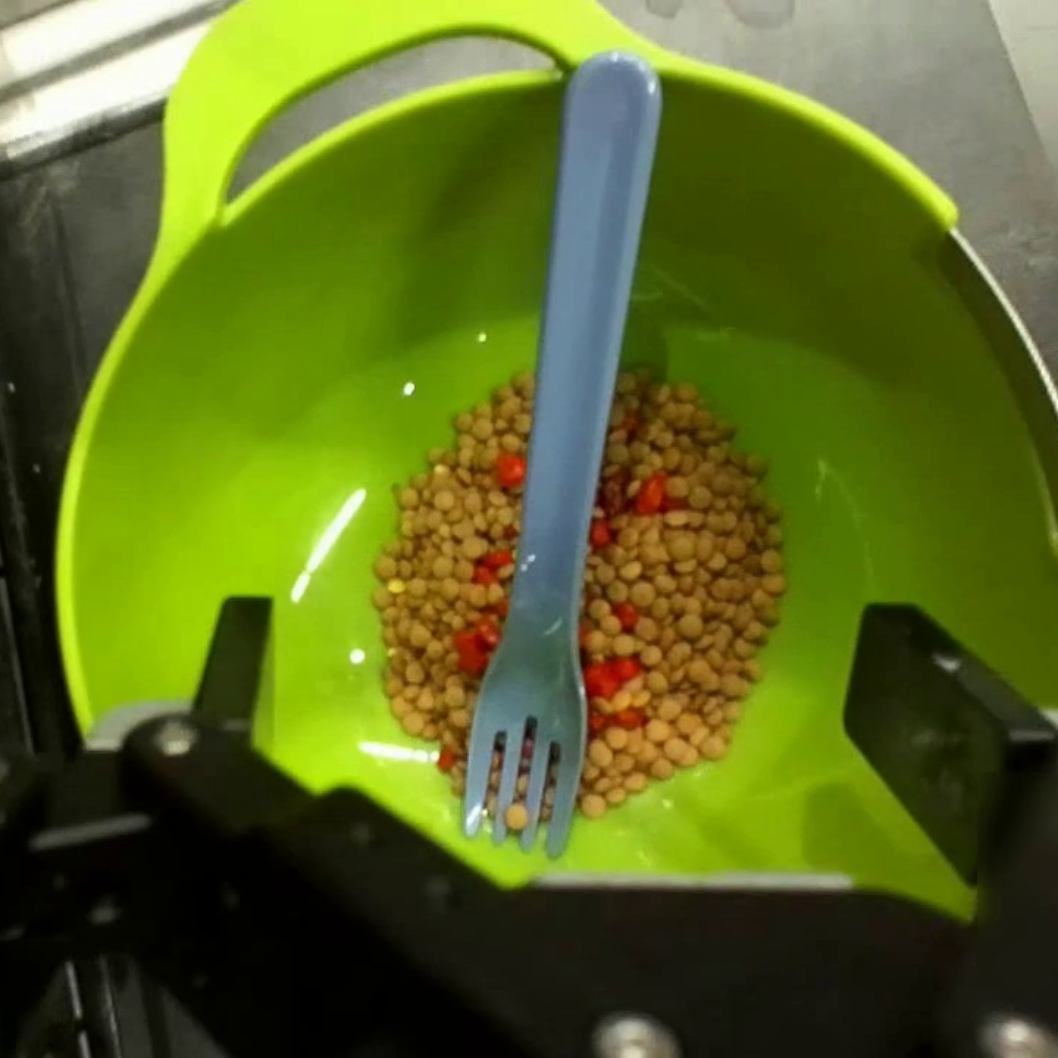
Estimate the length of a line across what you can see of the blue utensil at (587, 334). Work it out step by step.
Real span ≈ 15.1 cm
Opposite edges: (528, 737), (629, 54)
Span in the image = √((629 - 528)² + (737 - 54)²) = 690 px
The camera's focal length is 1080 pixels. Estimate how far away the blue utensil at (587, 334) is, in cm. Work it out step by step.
Distance = focal length · real span / span in the image = 1080 · 15.1 / 690 = 23.6 cm
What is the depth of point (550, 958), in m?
0.075
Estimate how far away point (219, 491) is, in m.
0.261
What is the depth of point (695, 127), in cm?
20.8
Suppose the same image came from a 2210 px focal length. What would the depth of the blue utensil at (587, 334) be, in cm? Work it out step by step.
Distance = focal length · real span / span in the image = 2210 · 15.1 / 690 = 48.4 cm
